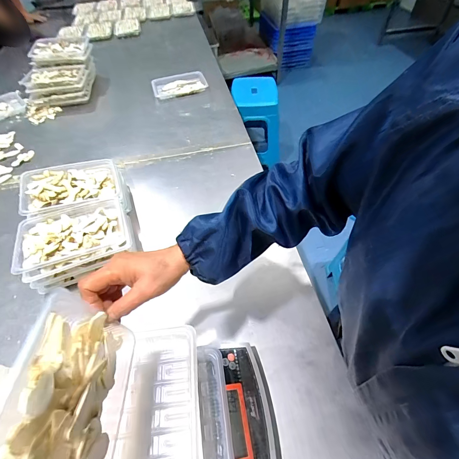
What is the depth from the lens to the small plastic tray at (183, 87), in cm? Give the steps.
Opposite edges: (152, 91), (206, 80)
Actual span parallel to the image plane ≈ 21.5 cm
Span in the image = √((206 - 152)² + (91 - 80)²) = 55 px
Focal length ≈ 280 px
Distance = focal length · actual span / span in the image = 280 · 21.5 / 55 = 109.5 cm
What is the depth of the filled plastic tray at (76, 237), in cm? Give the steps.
Opposite edges: (14, 249), (125, 218)
Actual span parallel to the image plane ≈ 24.6 cm
Span in the image = √((125 - 14)² + (249 - 218)²) = 115 px
Distance = focal length · actual span / span in the image = 280 · 24.6 / 115 = 59.9 cm
